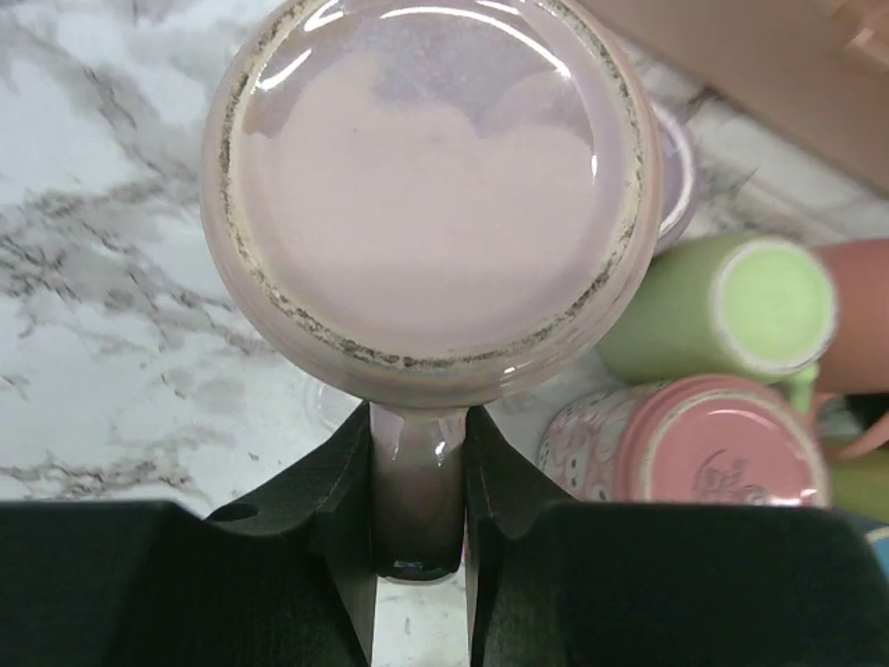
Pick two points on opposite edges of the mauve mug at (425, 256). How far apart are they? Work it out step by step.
Actual span ≈ 7.4 cm
Edge pixels: (269, 341), (656, 132)
Span in the image = √((656 − 269)² + (341 − 132)²) = 440 px
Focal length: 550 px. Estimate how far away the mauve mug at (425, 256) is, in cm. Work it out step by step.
Distance = focal length × actual span / span in the image = 550 × 7.4 / 440 = 9.2 cm
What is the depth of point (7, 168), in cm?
30.4
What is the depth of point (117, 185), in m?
0.307
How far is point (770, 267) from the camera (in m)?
0.223
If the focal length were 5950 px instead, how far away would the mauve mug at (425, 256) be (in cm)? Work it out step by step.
Distance = focal length × actual span / span in the image = 5950 × 7.4 / 440 = 100.1 cm
